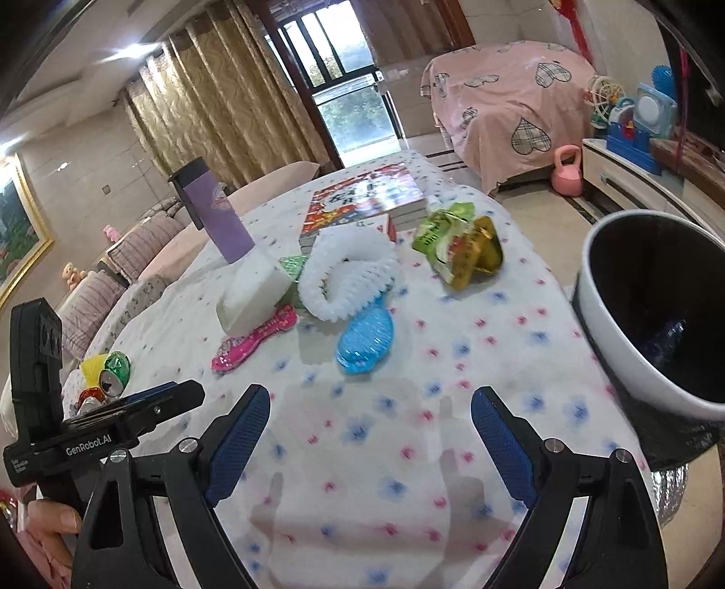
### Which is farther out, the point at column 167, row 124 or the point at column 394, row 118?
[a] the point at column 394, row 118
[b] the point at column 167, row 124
a

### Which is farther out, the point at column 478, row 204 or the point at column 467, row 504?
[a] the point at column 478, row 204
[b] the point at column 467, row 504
a

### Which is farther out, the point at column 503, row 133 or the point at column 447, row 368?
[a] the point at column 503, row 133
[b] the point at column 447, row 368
a

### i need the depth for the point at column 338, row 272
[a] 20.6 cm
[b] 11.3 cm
a

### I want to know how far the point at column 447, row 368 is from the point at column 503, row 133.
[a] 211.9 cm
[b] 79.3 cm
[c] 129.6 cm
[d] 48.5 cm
c

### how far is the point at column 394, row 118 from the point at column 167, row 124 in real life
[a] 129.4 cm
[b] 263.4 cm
b

